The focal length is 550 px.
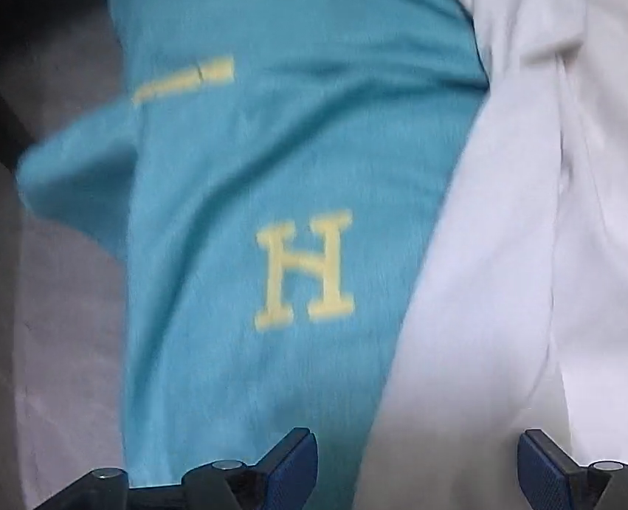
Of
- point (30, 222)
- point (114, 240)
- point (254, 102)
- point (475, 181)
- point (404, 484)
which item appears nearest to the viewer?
point (404, 484)

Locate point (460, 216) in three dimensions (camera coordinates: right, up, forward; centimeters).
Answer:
(5.6, 1.5, 20.7)

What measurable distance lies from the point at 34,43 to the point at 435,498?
1111 millimetres

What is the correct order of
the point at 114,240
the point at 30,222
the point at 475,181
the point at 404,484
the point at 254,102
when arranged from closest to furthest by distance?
the point at 404,484, the point at 475,181, the point at 254,102, the point at 114,240, the point at 30,222

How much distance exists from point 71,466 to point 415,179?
56.5cm

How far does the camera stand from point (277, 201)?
235 millimetres

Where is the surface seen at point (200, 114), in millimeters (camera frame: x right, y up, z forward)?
(-55, 66, 251)

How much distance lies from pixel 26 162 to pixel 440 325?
281 millimetres

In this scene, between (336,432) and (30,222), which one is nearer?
(336,432)

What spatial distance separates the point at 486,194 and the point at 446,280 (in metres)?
0.040

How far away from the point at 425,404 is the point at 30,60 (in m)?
1.043

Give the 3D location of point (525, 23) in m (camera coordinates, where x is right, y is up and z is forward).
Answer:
(0.102, 0.121, 0.250)

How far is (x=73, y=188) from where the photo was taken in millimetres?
307

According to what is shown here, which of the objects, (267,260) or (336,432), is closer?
(336,432)

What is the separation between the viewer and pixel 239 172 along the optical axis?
23.5 cm

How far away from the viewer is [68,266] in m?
0.707

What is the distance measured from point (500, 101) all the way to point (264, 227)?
117 mm

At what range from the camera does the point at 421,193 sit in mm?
225

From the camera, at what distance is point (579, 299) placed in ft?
0.640

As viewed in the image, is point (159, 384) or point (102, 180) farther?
point (102, 180)

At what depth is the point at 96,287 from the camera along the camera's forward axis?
68.5 cm

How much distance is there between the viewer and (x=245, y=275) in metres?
0.223

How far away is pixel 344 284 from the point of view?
0.213 metres
